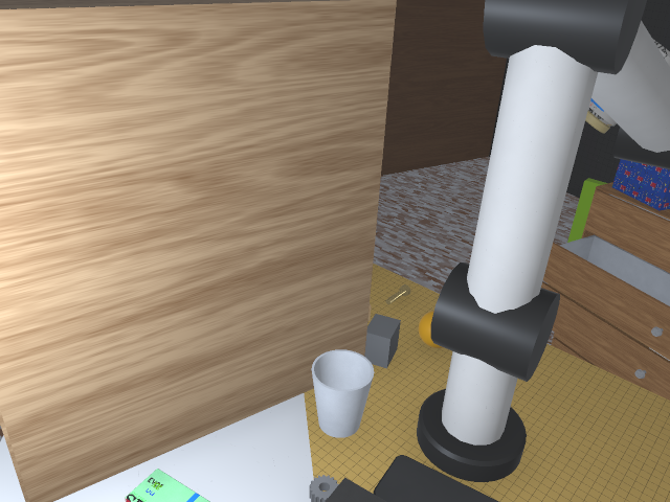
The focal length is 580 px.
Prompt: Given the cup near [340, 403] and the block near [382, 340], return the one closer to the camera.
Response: The cup.

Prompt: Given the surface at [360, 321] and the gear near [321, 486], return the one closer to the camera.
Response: The gear near [321, 486].

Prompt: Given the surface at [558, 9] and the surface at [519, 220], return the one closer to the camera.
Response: The surface at [558, 9].

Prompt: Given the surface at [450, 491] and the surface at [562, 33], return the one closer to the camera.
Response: The surface at [562, 33].

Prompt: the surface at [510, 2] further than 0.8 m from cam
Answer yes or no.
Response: No.

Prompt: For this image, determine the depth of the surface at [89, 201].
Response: 0.516 m.

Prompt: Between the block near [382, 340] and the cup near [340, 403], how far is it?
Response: 0.162 m.

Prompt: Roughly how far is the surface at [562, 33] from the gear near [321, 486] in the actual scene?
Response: 0.523 m.

